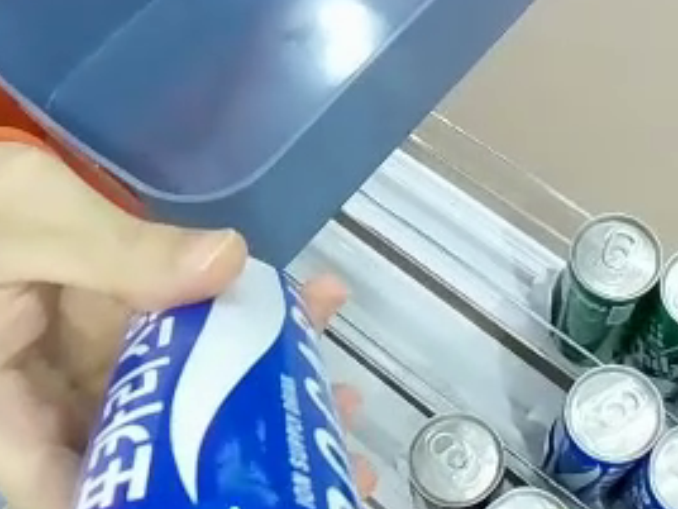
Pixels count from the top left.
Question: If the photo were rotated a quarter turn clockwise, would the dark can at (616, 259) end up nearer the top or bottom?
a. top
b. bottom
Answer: b. bottom

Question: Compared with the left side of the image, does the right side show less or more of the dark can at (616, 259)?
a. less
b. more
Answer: b. more

